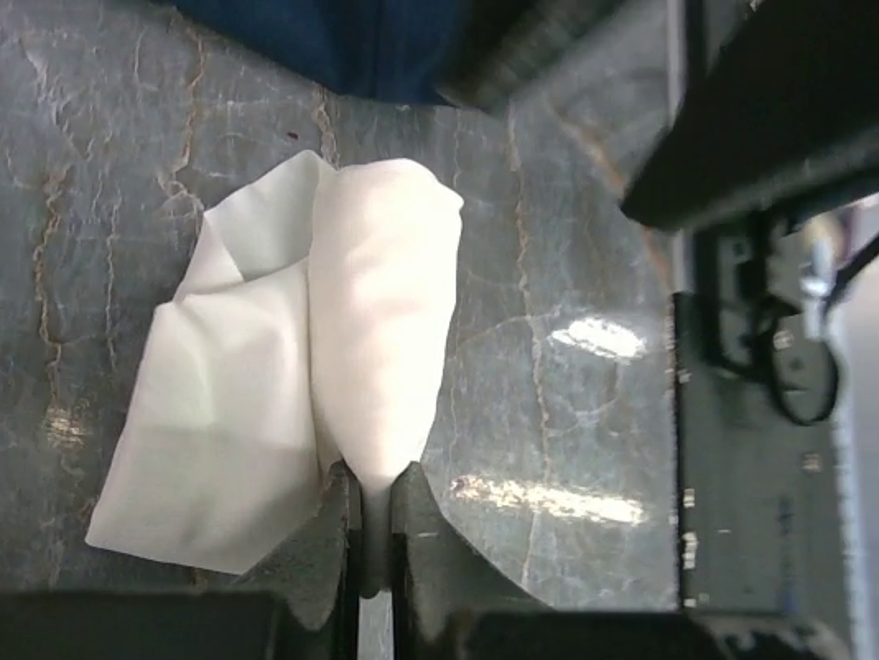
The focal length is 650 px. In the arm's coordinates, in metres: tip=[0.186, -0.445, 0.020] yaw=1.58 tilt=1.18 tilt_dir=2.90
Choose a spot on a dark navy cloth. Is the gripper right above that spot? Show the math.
Dark navy cloth: at (382, 50)
Spot straight below the gripper: (353, 483)
Error right in the picture ≈ -0.002 m
Error up in the picture ≈ 0.112 m
Picture right, in the arm's axes = (cos(yaw), sin(yaw)) = (cos(1.58), sin(1.58)) = (-0.009, 1.000)
Picture up, in the arm's axes = (-sin(yaw), cos(yaw)) = (-1.000, -0.009)
Move = error right × picture right + error up × picture up = -0.002 × (-0.009, 1.000) + 0.112 × (-1.000, -0.009) = (-0.112, -0.003) m
New position = tip + move = (0.186, -0.445) + (-0.112, -0.003) = (0.074, -0.448) m
Distance to move = √((-0.112)² + (-0.003)²) = 0.112 m
Lined up (within 0.02 m)? 0.112 ≥ 0.02, so no
